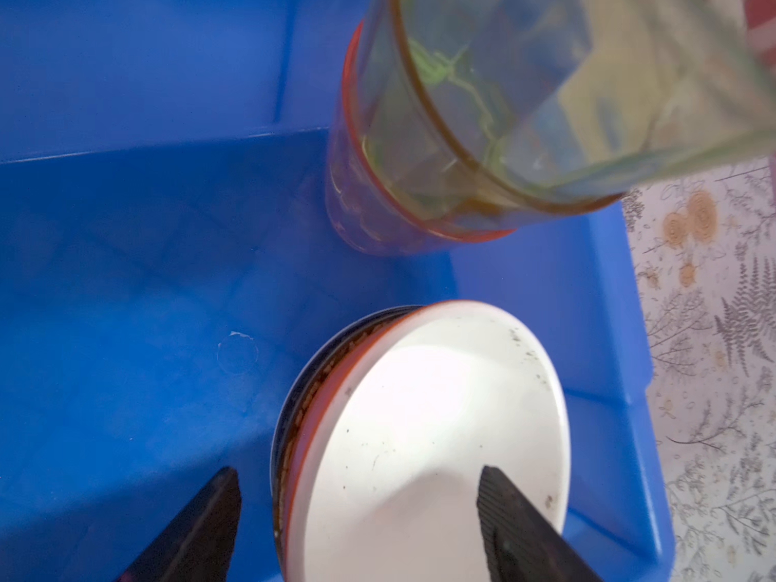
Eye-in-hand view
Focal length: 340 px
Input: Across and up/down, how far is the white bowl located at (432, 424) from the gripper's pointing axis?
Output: Right: 31 mm, down: 24 mm.
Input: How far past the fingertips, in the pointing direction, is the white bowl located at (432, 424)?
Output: 43 mm.
